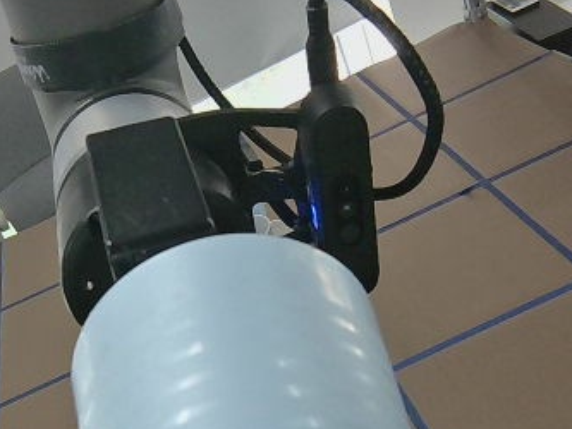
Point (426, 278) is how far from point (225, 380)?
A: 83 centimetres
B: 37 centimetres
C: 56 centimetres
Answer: A
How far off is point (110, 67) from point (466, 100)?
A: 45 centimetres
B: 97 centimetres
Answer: B
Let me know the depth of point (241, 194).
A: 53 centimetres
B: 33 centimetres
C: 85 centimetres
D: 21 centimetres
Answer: B
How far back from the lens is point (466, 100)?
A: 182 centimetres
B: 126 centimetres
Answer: B
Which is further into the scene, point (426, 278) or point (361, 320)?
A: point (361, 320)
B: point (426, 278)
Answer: B
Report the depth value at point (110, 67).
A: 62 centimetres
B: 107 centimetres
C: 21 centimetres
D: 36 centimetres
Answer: D
